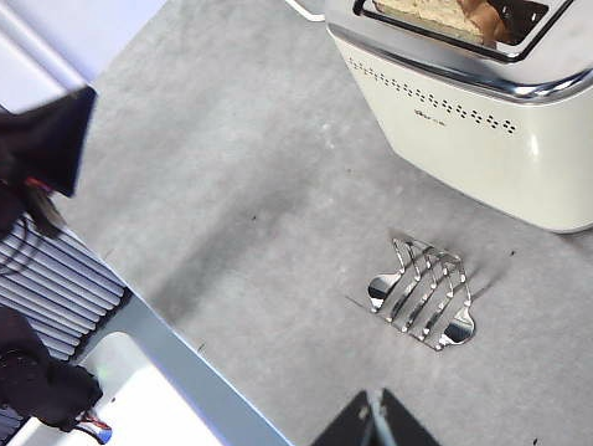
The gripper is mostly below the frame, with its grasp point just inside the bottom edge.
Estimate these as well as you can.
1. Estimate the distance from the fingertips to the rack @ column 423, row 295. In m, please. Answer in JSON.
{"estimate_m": 0.383}
